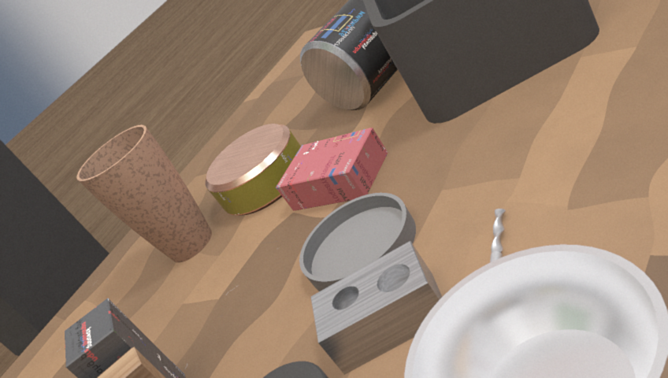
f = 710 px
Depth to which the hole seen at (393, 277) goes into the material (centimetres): 1
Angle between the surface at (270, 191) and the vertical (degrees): 0
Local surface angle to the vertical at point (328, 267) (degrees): 90
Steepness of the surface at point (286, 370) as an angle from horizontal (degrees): 0
